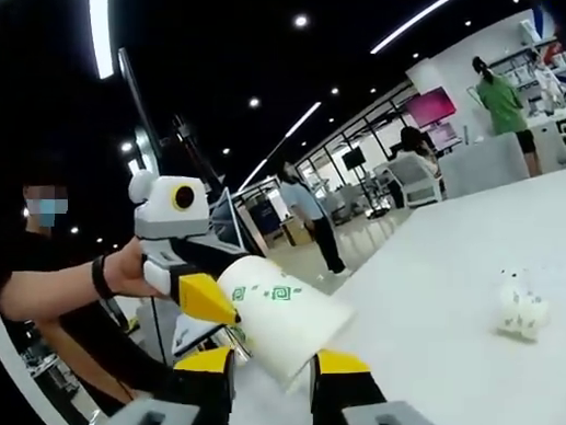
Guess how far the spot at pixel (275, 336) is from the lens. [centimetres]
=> Its depth is about 11.0 centimetres.
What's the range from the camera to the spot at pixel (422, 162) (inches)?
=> About 67.7 inches from the camera.
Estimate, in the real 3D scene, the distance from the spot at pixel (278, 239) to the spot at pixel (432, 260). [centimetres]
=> roughly 512.9 centimetres
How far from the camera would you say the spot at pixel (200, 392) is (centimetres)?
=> Around 5.7 centimetres.
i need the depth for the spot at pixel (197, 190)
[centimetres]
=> Depth: 22.7 centimetres.
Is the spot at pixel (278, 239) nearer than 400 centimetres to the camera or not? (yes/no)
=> no
